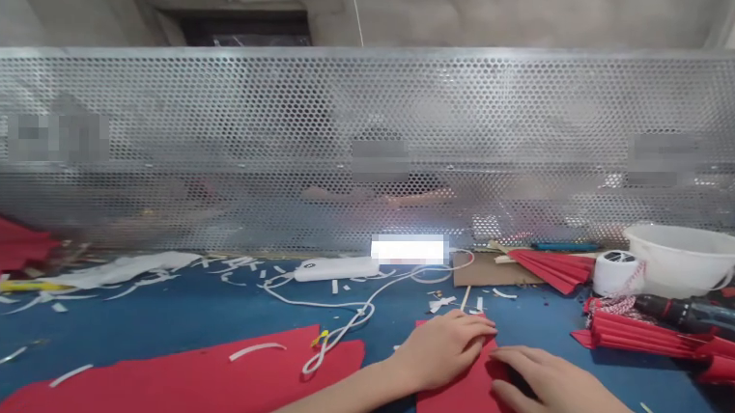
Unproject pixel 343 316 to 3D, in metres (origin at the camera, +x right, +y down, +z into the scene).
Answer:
(-0.038, 0.226, 0.482)

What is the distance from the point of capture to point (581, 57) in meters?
1.665

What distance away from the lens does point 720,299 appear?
29.2cm

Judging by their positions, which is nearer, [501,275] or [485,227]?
[501,275]

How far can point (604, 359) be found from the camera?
0.907 ft

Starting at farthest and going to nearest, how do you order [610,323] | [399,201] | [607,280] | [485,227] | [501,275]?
[399,201] → [485,227] → [501,275] → [607,280] → [610,323]

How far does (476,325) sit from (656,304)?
0.274 meters

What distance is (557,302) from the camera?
0.405 m

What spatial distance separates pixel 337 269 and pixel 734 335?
64.0cm

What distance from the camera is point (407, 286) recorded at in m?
0.539

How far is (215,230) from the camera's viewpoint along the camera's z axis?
0.995 metres

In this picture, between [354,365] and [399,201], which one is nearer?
[354,365]

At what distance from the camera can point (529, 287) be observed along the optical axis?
466mm

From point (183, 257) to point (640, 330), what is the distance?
909mm

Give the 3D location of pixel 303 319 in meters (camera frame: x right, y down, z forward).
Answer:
(-0.096, 0.229, 0.494)

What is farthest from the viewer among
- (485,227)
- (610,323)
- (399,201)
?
(399,201)

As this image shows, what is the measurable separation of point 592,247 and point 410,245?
388mm

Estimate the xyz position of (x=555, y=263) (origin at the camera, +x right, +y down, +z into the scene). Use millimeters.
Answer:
(331, 133, 473)

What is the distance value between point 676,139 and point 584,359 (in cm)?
161.5

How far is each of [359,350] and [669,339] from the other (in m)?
0.402

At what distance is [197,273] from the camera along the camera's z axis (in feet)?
2.429

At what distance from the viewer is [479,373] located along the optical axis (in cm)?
30.3

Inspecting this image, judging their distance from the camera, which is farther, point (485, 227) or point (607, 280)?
point (485, 227)
